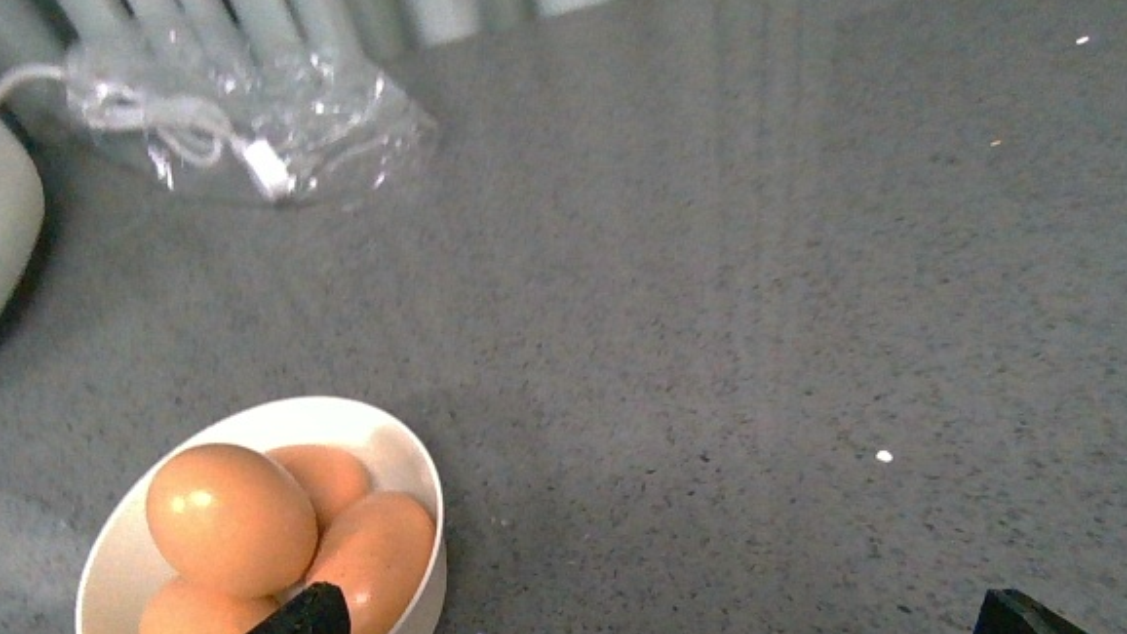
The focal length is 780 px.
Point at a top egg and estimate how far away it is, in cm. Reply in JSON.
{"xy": [233, 521], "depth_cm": 21.6}
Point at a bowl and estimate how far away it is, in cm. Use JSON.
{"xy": [123, 570], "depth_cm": 25.1}
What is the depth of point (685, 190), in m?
0.398
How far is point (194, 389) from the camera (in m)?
0.358
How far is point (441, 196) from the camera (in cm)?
42.8
